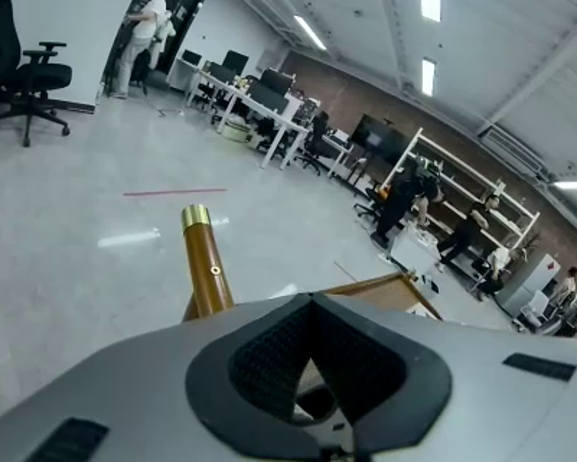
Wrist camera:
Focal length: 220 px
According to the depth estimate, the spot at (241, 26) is 3.80 m from the camera.
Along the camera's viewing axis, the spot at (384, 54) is 3.05 m out.
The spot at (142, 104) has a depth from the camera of 2.54 m.
